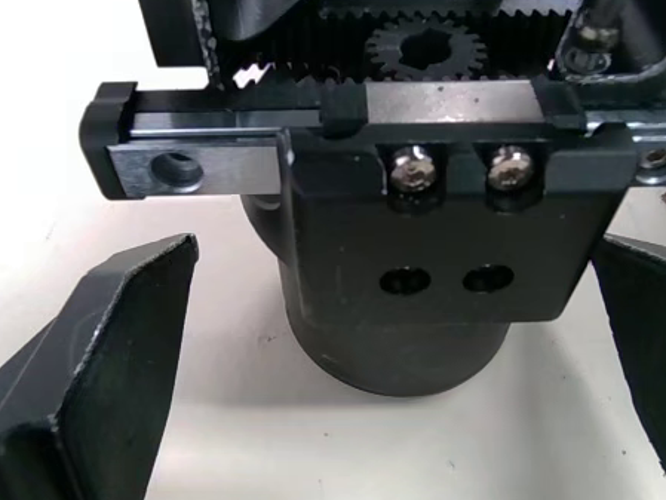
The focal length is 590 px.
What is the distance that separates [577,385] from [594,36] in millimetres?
69

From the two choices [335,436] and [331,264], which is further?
[335,436]

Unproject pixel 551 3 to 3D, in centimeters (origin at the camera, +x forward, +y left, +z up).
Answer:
(7.5, -2.9, 3.3)

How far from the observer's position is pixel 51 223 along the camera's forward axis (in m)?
0.135

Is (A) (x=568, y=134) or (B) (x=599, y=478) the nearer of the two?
(A) (x=568, y=134)

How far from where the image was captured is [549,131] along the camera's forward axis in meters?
0.060

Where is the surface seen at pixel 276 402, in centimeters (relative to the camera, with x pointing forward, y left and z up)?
(10.9, 1.0, -2.8)

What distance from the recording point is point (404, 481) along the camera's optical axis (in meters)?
0.100

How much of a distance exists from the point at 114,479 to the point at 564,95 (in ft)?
0.221

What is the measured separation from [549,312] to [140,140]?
0.056m

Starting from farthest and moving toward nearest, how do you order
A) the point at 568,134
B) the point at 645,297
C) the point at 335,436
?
the point at 335,436, the point at 645,297, the point at 568,134

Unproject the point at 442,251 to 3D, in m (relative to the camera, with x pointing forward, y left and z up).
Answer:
(0.068, -0.013, 0.000)

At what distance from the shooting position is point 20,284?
4.91 inches

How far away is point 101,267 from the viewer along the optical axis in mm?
81

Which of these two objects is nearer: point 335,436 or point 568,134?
point 568,134

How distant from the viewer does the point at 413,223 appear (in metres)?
0.064

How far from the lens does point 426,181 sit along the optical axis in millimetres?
61

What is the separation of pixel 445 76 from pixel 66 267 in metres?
0.094

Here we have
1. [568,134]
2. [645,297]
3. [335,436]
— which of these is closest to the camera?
[568,134]

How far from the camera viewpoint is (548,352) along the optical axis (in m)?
0.114

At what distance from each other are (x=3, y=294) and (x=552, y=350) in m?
0.112

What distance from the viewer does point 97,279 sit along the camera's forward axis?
77 mm
